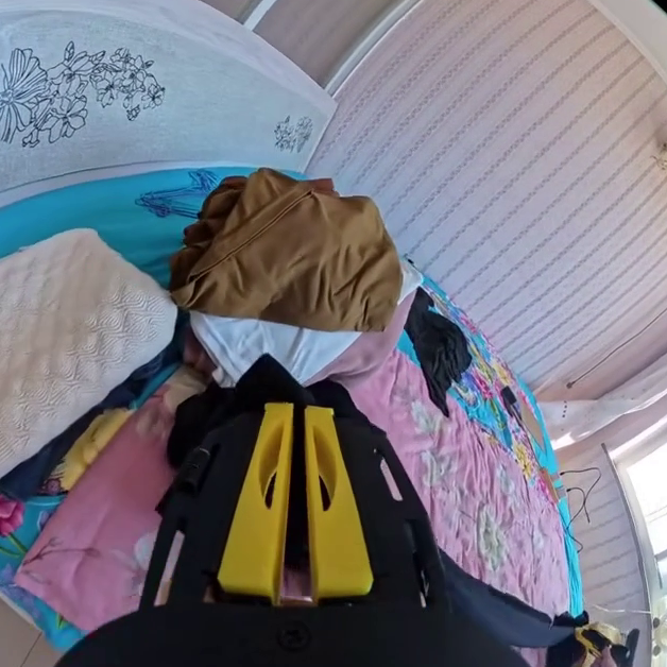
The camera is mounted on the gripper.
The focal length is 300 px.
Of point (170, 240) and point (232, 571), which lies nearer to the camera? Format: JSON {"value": "point (232, 571)"}
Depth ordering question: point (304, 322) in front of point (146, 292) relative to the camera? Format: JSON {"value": false}
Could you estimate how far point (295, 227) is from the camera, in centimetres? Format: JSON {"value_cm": 38.8}
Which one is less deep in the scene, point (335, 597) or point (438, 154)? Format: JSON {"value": "point (335, 597)"}
